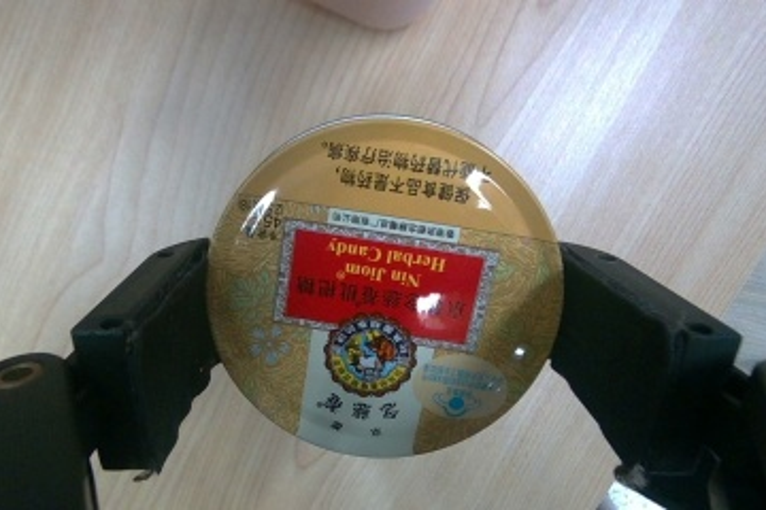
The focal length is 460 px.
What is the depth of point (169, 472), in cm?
21.3
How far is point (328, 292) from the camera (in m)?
0.086
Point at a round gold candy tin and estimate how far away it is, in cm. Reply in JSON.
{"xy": [384, 273], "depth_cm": 8.5}
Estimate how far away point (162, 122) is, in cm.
19.2
